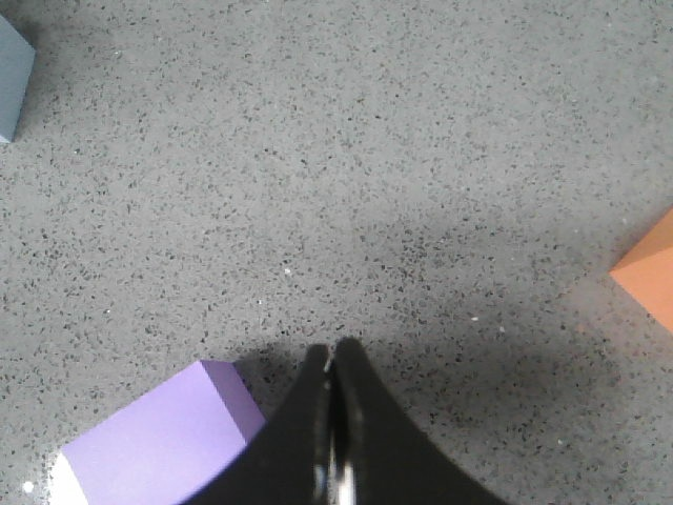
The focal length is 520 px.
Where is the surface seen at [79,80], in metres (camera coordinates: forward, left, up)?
(0.305, 0.148, 0.093)

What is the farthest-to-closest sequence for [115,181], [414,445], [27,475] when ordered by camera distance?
1. [115,181]
2. [27,475]
3. [414,445]

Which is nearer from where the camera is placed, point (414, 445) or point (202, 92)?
point (414, 445)

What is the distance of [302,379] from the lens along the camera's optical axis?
0.313 feet

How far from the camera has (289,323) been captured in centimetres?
26.6

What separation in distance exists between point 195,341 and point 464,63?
0.216m

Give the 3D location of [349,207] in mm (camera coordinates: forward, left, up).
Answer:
(282, -9, 18)

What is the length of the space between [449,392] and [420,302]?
0.046 metres

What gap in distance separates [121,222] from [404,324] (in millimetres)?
161

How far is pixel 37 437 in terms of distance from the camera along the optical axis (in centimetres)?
25.4

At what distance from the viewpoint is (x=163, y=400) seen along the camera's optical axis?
0.200 m

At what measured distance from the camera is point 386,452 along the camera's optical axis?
73 mm

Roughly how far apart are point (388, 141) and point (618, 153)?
0.414ft

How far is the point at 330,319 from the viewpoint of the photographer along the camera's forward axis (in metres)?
0.266

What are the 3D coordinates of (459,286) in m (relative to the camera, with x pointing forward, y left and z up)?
(0.269, -0.065, -0.024)

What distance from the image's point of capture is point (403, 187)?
28.4cm

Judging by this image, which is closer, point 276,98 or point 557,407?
point 557,407

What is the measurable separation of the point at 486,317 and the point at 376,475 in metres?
0.210

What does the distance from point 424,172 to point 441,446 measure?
14.1 centimetres

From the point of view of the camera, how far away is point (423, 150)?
0.289m

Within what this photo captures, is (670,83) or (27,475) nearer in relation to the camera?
(27,475)

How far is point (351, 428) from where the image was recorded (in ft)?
0.264

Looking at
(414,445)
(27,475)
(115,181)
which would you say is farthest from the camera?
(115,181)
